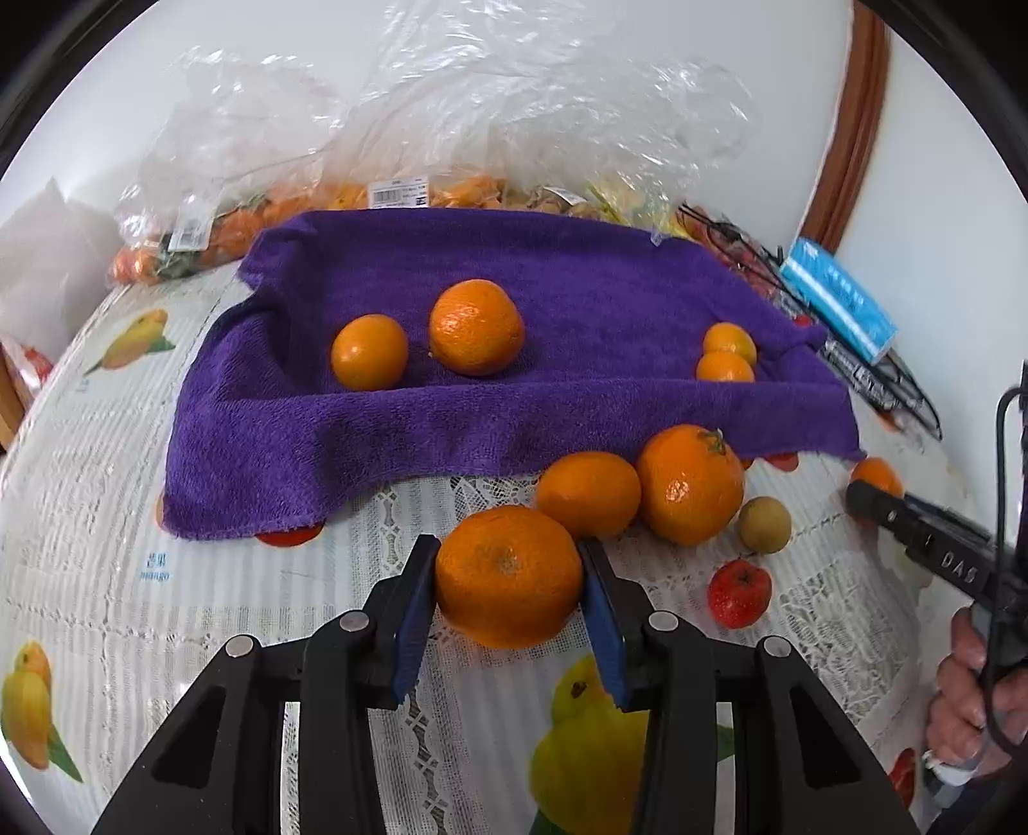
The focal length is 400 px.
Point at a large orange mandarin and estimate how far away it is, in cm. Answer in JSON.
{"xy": [476, 329], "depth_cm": 15.3}
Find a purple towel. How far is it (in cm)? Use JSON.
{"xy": [273, 444], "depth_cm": 10.4}
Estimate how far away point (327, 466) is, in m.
0.11
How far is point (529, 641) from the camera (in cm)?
9.4
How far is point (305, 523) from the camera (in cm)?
11.6
